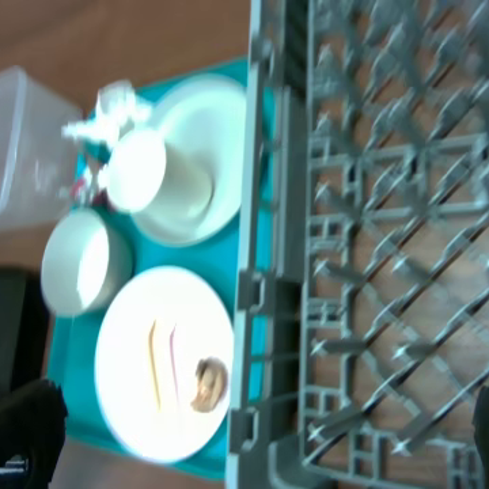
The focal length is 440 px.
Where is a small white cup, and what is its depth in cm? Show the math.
Position in the image: (159, 184)
Endpoints: (109, 163), (212, 189)
Apparent span = sqrt((212 - 109)^2 + (189 - 163)^2) = 106 px
Physical span ≈ 10.2 cm
Distance = focal length * physical span / apparent span = 440 * 10.2 / 106 = 42.3 cm
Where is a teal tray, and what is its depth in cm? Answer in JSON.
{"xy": [208, 258], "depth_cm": 45.7}
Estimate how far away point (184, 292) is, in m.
0.454
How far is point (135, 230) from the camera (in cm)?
51.8
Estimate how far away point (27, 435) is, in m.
0.082
